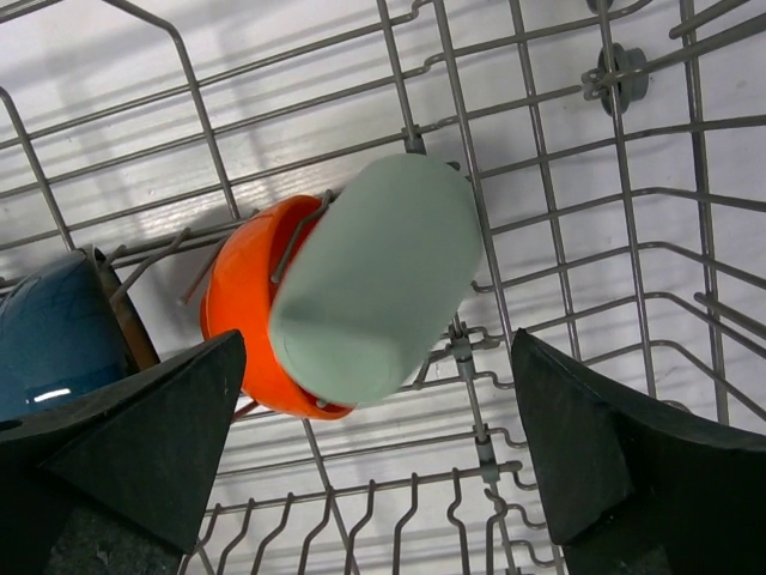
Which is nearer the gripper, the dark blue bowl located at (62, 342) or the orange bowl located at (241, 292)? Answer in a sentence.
Out of the orange bowl located at (241, 292) and the dark blue bowl located at (62, 342), the TCP is closer to the orange bowl.

